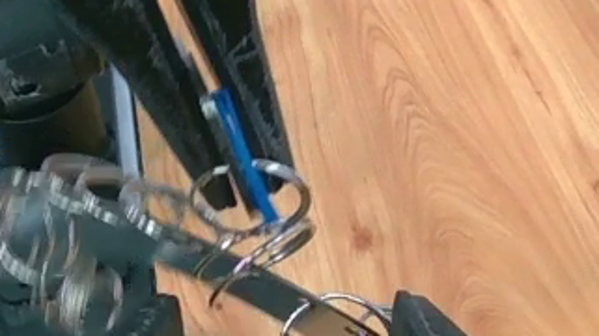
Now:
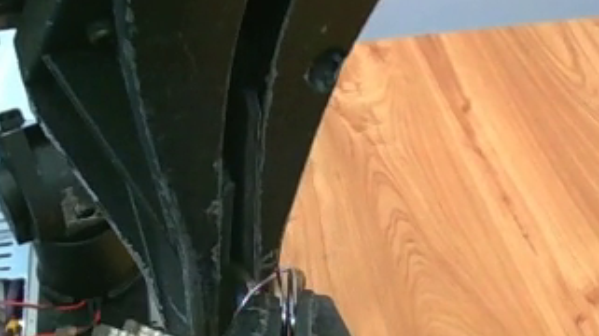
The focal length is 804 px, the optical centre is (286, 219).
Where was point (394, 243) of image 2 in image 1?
[392, 106]
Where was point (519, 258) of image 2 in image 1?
[532, 118]
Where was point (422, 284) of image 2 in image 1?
[424, 151]
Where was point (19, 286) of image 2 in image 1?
out of view
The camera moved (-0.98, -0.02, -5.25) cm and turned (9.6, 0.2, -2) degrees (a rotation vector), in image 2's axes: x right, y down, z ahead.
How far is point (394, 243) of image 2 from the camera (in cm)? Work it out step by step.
In image 1: (392, 106)
Lens distortion: small
Corrected for the turn = (392, 106) rotated by (-9.6, -0.2, 2) degrees = (390, 245)
Shift in x = 390 - 394 = -4 px, too small to triangulate
Estimated depth ~ 55.9 cm
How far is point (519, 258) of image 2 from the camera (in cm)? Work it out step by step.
In image 1: (532, 118)
Lens distortion: small
Corrected for the turn = (532, 118) rotated by (-9.6, -0.2, 2) degrees = (528, 262)
Shift in x = 528 - 519 = 9 px, too small to triangulate
Estimated depth ~ 54.8 cm
